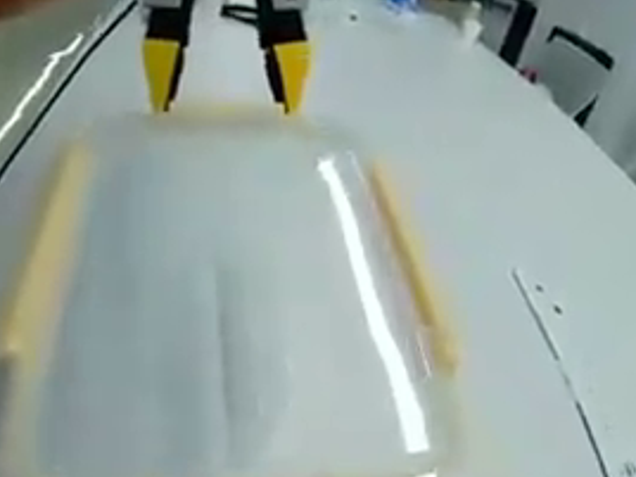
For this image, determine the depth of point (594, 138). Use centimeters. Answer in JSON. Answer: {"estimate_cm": 264.2}
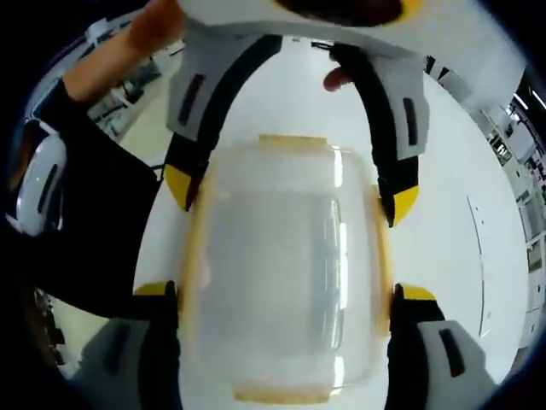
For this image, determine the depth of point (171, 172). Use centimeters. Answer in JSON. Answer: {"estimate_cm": 9.0}
